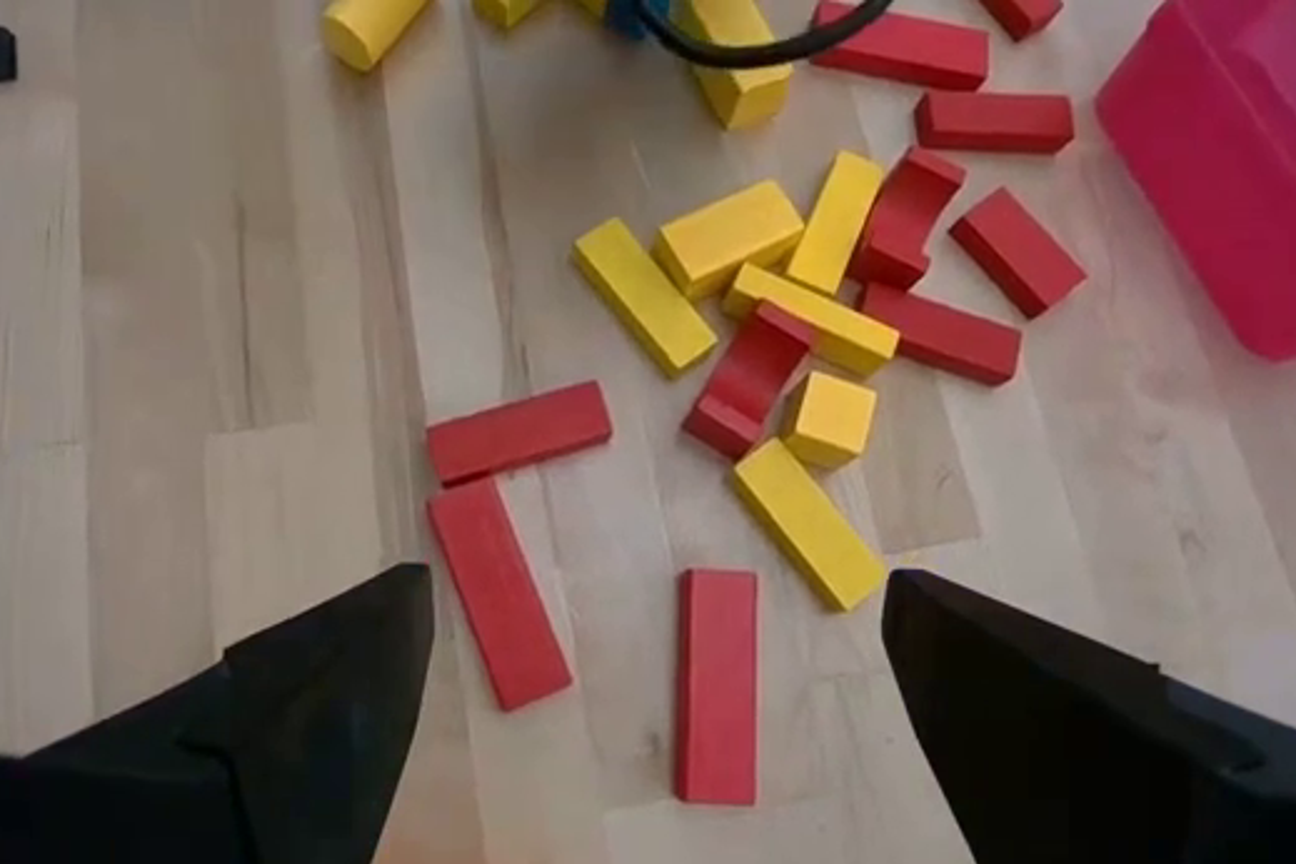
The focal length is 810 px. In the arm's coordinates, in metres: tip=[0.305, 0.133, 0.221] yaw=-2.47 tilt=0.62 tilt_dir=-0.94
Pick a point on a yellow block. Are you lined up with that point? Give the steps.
Yellow block: pixel (792, 508)
Spot straight below the gripper: (601, 646)
Offset right in the picture ≈ 0.080 m
Offset up in the picture ≈ 0.057 m
Picture right, in the arm's axes = (cos(yaw), sin(yaw)) = (cos(-2.47), sin(-2.47)) = (-0.783, -0.622)
Picture up, in the arm's axes = (-sin(yaw), cos(yaw)) = (0.622, -0.783)
Move = offset right × picture right + offset up × picture up = 0.080 × (-0.783, -0.622) + 0.057 × (0.622, -0.783) = (-0.027, -0.094) m
Goal = tip + move = (0.305, 0.133) + (-0.027, -0.094) = (0.278, 0.039) m
Distance to move = √((-0.027)² + (-0.094)²) = 0.098 m
Lined up (within 0.02 m)? 0.098 ≥ 0.02, so no
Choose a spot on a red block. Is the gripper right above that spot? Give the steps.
Red block: pixel (508, 620)
Spot straight below the gripper: (601, 646)
Offset right in the picture ≈ -0.037 m
Offset up in the picture ≈ 0.009 m
Picture right, in the arm's axes = (cos(yaw), sin(yaw)) = (cos(-2.47), sin(-2.47)) = (-0.783, -0.622)
Picture up, in the arm's axes = (-sin(yaw), cos(yaw)) = (0.622, -0.783)
Move = offset right × picture right + offset up × picture up = -0.037 × (-0.783, -0.622) + 0.009 × (0.622, -0.783) = (0.035, 0.016) m
Goal = tip + move = (0.305, 0.133) + (0.035, 0.016) = (0.340, 0.149) m
Distance to move = √(0.035² + 0.016²) = 0.038 m
Lined up (within 0.02 m)? 0.038 ≥ 0.02, so no
